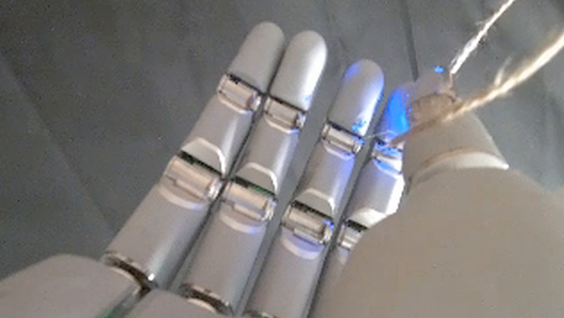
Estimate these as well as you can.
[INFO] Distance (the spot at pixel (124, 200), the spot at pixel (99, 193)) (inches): 0.9
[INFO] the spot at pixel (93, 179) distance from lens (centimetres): 38.9
